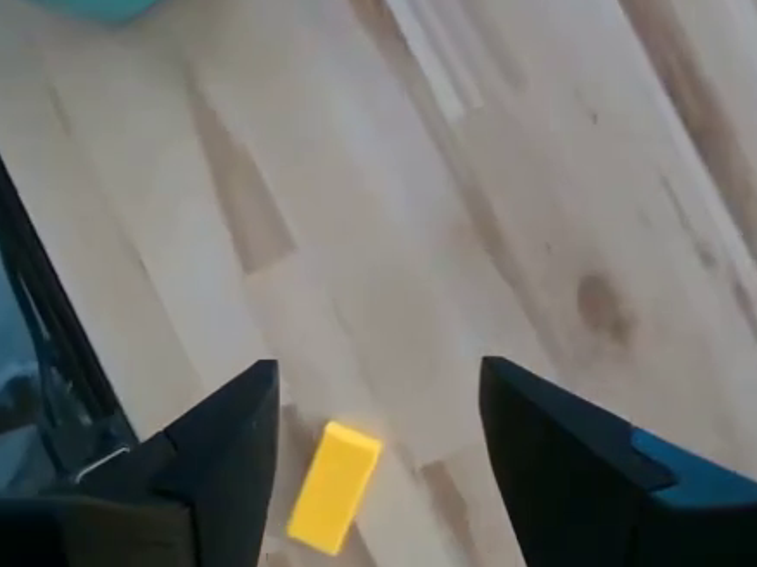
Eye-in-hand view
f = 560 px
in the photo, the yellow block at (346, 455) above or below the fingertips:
below
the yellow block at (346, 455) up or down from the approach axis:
down
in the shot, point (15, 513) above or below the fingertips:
below
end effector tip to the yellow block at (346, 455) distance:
180 mm
